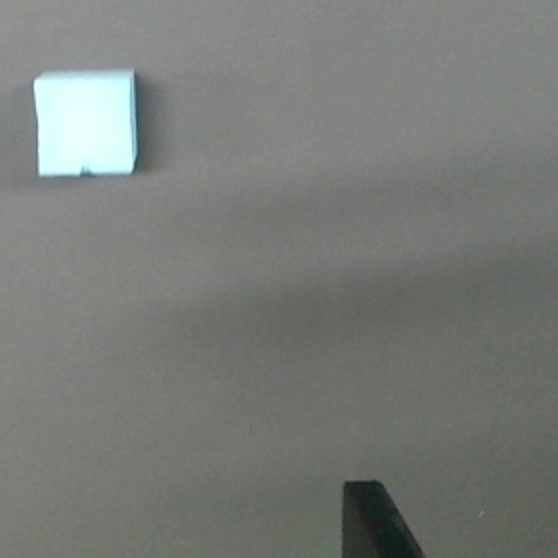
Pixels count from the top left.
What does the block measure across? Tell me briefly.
My estimate is 6.0 cm.
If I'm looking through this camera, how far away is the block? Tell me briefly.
Approximately 48.2 cm.
